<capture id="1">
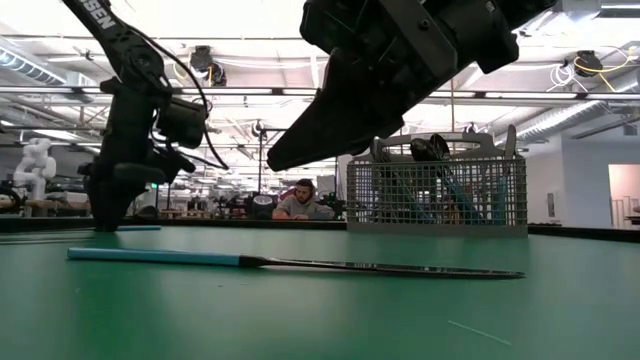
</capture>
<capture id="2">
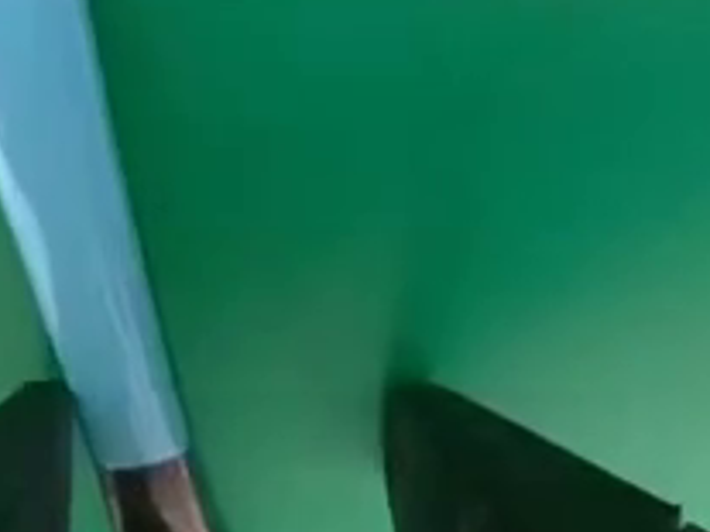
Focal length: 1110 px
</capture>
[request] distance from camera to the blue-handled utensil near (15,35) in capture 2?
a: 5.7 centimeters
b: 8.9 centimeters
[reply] b
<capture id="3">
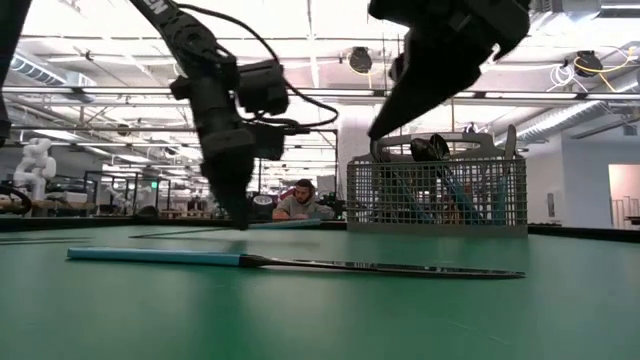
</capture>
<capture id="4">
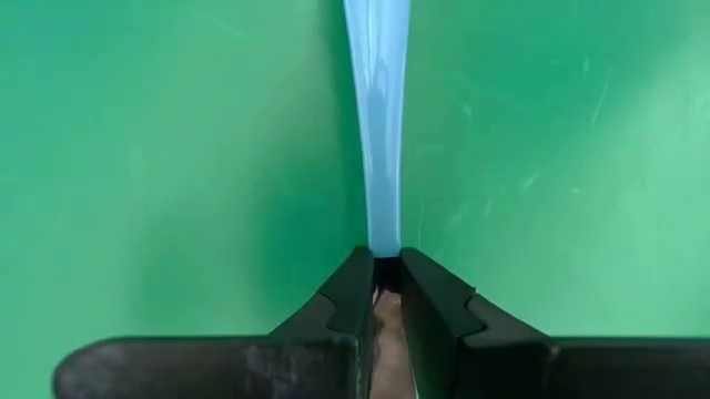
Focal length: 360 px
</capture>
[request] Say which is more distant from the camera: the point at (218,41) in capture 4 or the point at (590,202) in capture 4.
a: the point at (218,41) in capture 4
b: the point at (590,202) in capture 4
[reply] b
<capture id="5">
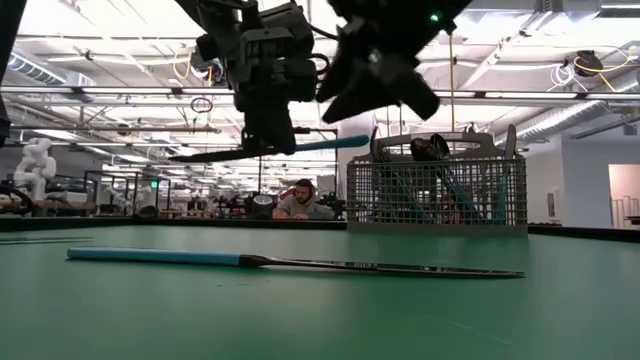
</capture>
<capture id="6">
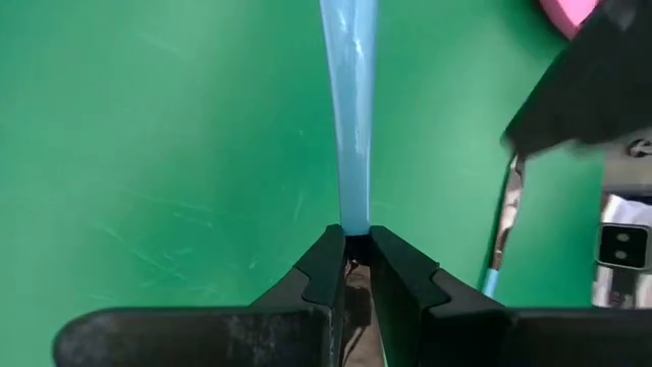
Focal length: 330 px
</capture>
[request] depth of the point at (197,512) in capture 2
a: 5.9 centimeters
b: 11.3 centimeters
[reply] b
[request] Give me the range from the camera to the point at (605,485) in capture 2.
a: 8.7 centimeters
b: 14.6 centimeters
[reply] a
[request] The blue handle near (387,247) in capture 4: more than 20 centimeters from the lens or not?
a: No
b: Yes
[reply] a
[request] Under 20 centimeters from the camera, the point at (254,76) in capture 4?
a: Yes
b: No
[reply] a
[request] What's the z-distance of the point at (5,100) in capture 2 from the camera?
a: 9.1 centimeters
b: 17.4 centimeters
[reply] a
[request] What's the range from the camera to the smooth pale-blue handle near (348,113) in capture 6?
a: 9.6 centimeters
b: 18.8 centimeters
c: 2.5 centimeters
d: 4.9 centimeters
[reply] a
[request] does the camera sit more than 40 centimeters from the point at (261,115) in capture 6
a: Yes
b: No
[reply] b
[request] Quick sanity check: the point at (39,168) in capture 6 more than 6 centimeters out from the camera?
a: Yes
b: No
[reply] a
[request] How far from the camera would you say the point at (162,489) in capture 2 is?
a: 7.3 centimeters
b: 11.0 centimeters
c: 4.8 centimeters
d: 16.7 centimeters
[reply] b
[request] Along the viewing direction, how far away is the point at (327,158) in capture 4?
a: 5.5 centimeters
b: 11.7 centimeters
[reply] b
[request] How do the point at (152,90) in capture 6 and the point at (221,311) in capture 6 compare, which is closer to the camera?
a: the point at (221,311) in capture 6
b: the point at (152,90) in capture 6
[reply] a
